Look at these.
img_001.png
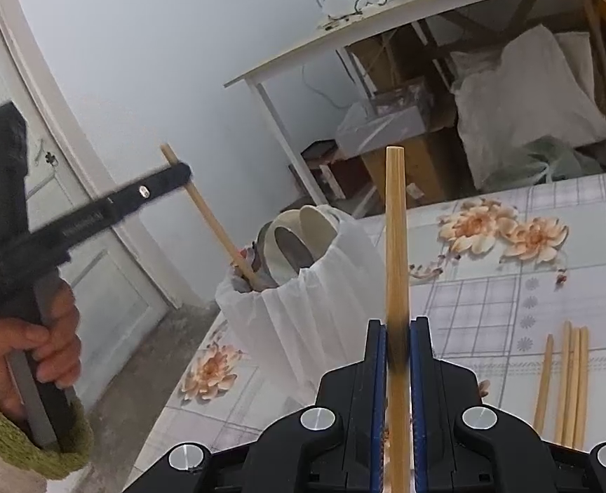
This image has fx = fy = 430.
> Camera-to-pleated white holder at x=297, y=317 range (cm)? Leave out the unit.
27.5
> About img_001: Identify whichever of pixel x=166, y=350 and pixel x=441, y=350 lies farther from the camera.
pixel x=166, y=350
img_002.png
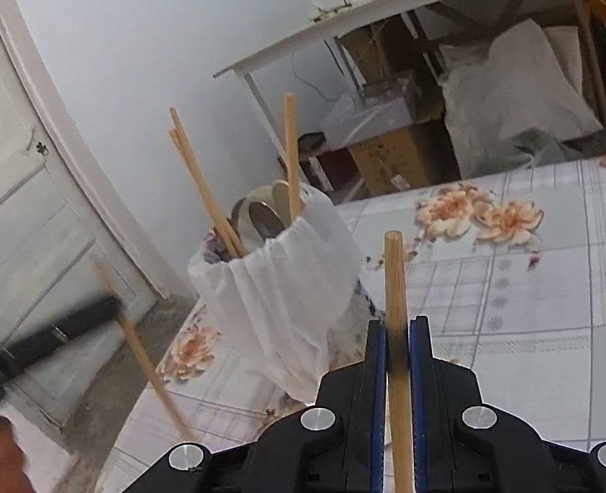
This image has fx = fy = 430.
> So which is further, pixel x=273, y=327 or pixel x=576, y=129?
pixel x=576, y=129
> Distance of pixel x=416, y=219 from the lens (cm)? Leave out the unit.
50.8
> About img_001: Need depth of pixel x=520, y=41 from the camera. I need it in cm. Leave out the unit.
121.2
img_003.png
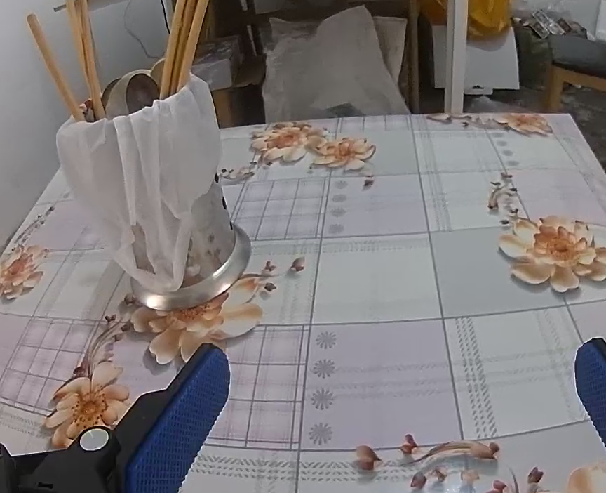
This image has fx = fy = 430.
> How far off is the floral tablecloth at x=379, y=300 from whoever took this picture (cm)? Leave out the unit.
31.9
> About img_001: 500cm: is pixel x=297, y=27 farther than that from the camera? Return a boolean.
false
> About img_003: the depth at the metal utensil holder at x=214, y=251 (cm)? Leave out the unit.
35.0
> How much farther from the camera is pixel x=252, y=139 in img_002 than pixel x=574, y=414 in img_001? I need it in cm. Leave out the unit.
176.1
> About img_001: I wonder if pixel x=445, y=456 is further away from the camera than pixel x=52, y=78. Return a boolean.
false
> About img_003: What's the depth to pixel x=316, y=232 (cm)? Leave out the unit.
39.5
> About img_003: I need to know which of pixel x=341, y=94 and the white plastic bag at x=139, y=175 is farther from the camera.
pixel x=341, y=94
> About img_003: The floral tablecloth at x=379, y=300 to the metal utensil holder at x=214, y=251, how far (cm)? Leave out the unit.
13.9
